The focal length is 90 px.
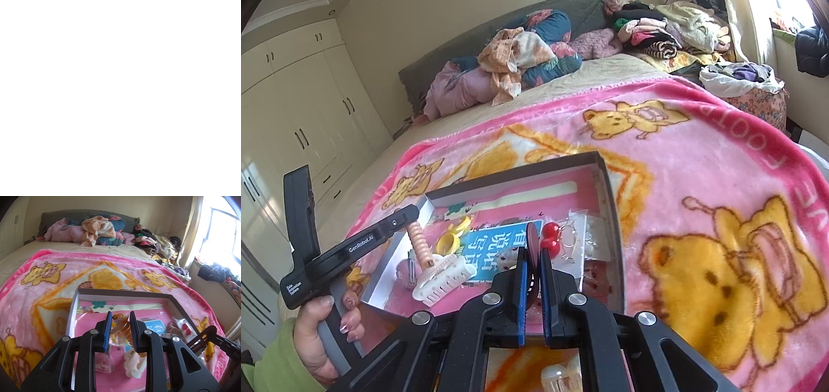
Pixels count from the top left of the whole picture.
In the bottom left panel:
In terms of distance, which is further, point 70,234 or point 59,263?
point 70,234

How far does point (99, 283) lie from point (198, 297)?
521 millimetres

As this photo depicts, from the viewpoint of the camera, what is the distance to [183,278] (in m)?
1.108

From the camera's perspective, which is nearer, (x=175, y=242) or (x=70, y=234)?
(x=70, y=234)

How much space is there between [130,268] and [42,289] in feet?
1.387

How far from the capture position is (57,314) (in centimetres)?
17.3

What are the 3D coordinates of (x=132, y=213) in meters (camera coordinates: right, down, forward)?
(0.267, -1.793, 1.537)

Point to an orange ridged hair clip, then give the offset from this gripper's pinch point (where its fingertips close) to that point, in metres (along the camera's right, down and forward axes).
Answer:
(124, 329), offset (0.006, 0.013, -0.018)

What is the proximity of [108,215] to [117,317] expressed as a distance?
4.730 ft

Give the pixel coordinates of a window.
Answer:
(223, 232)

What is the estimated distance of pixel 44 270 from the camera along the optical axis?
0.297 m

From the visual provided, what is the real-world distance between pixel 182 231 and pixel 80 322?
2299mm

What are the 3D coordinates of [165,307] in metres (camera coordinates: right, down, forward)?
(0.154, 0.053, 0.288)

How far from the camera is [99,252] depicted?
2.207 feet

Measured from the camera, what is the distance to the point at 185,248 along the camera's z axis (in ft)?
4.248

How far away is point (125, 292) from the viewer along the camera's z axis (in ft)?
0.813

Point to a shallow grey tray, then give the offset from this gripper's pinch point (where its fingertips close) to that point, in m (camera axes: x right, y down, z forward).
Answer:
(123, 294), offset (0.009, -0.029, 0.119)

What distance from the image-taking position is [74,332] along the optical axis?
153 millimetres

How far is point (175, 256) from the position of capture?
144.6 centimetres

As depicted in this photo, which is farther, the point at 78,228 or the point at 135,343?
the point at 78,228
